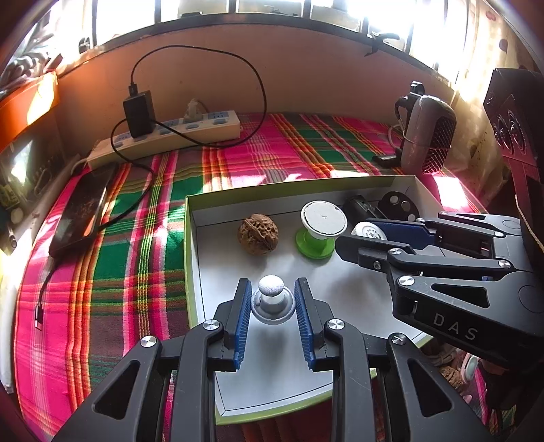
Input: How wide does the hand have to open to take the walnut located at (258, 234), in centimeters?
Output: 2.8 centimeters
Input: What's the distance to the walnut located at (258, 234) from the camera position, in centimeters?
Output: 14.2 centimeters
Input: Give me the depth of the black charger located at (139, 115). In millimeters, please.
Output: 225 millimeters
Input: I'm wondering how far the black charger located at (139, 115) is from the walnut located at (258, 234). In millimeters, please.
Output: 263 millimeters
